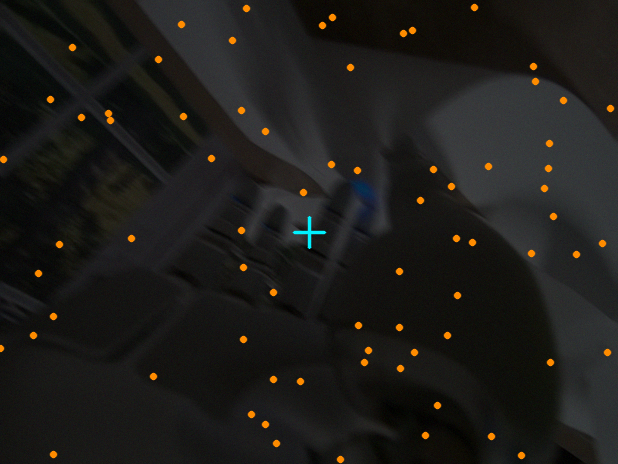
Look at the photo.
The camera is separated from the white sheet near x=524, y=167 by 5 in.
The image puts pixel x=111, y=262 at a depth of 15 in.
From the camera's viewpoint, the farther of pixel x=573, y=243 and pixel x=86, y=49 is pixel x=86, y=49.
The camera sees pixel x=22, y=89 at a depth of 12 in.
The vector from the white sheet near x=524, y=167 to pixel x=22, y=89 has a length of 17 in.
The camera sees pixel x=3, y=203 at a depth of 13 in.
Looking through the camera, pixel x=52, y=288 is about 14 in away.
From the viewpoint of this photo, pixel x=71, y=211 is 14 in away.
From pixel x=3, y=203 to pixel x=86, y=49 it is 7 in.
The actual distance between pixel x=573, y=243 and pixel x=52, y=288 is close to 20 in.
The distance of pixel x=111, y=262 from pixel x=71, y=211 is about 3 in.
